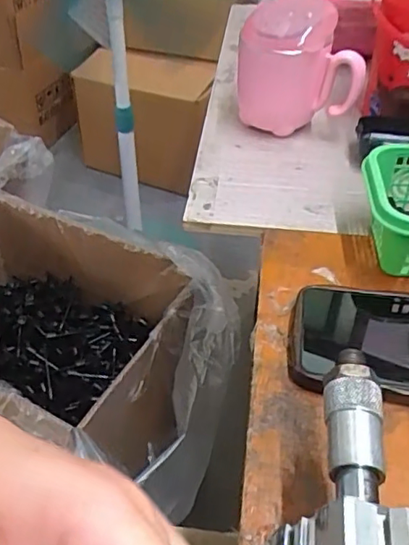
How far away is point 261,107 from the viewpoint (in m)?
0.531

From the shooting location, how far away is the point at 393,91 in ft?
1.662

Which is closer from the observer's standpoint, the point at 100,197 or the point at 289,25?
the point at 289,25

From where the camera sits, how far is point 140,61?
157.4cm

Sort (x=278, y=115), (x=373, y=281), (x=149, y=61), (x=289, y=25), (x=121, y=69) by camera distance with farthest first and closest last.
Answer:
1. (x=149, y=61)
2. (x=121, y=69)
3. (x=278, y=115)
4. (x=289, y=25)
5. (x=373, y=281)

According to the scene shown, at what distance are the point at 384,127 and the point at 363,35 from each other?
154mm

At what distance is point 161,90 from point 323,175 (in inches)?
46.13

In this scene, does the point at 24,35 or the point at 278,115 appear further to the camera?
the point at 24,35

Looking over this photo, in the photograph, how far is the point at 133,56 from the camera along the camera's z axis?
157.5cm

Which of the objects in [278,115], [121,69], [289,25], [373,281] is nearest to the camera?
[373,281]

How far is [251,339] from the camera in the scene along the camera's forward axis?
360 millimetres

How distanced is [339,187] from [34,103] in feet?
5.143

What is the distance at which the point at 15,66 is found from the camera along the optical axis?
1716mm

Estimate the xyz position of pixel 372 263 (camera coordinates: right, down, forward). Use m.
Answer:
(0.117, -0.005, 0.406)

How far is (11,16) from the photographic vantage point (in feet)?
5.294

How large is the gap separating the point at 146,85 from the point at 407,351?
4.426 ft

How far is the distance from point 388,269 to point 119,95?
0.893 metres

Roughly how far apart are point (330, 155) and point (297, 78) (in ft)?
0.246

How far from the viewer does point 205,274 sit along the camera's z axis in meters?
0.768

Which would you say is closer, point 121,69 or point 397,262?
point 397,262

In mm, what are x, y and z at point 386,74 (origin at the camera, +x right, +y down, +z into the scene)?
(153, -167, 504)

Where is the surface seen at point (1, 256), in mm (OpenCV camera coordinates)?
(-365, -29, 980)

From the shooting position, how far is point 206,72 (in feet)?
4.800
